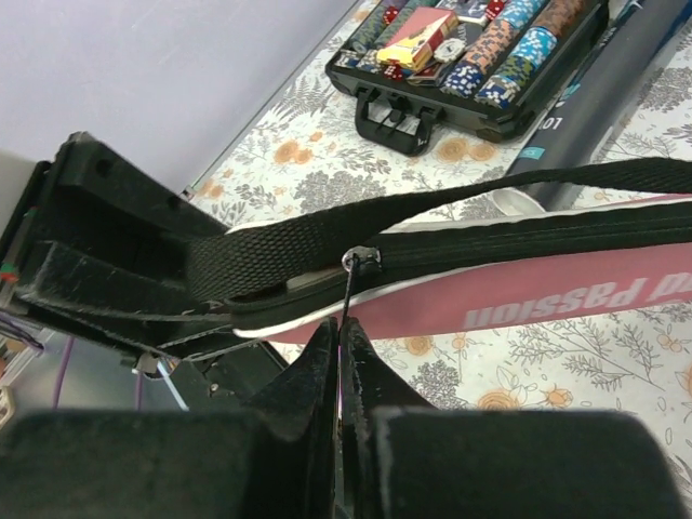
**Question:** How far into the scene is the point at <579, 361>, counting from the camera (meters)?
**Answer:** 0.416 meters

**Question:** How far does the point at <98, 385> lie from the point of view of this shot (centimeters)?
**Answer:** 69.5 centimeters

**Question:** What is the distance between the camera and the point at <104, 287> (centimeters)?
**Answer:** 17.9 centimeters

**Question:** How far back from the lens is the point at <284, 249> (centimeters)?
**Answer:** 14.8 centimeters

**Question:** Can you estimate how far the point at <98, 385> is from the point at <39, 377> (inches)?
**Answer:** 6.5 inches

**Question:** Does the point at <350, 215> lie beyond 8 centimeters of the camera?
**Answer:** yes

